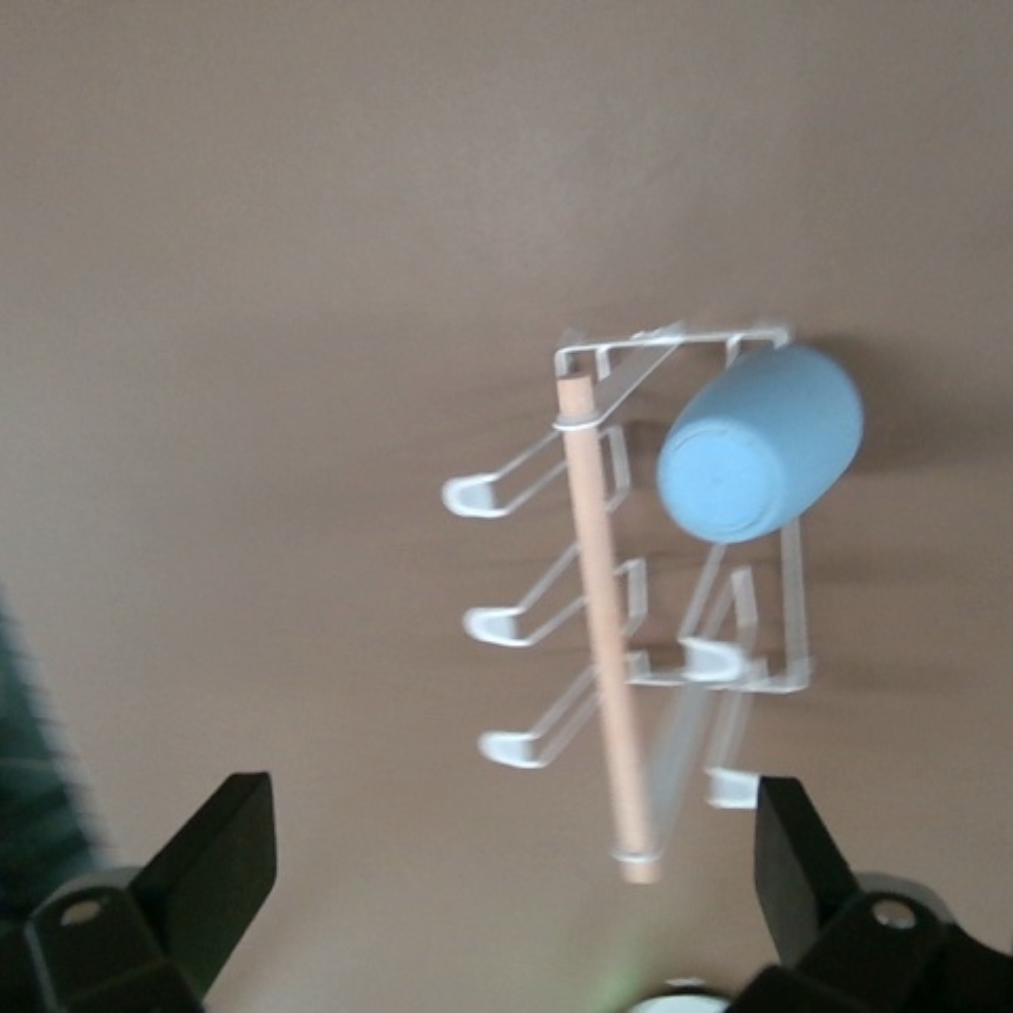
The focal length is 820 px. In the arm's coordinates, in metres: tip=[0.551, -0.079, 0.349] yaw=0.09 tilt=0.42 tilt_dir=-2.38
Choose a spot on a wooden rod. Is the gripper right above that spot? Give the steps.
Wooden rod: pixel (636, 838)
Going straight down, the gripper lands at: (697, 511)
Error right in the image ≈ -0.022 m
Error up in the image ≈ -0.166 m
Image right, in the arm's axes = (cos(yaw), sin(yaw)) = (cos(0.09), sin(0.09)) = (0.996, 0.090)
Image up, in the arm's axes = (-sin(yaw), cos(yaw)) = (-0.090, 0.996)
Move = error right × image right + error up × image up = -0.022 × (0.996, 0.090) + (-0.166) × (-0.090, 0.996) = (-0.007, -0.167) m
Target = tip + move = (0.551, -0.079) + (-0.007, -0.167) = (0.544, -0.246) m
Distance to move = √((-0.007)² + (-0.167)²) = 0.167 m
Lined up (within 0.02 m)? 0.167 ≥ 0.02, so no
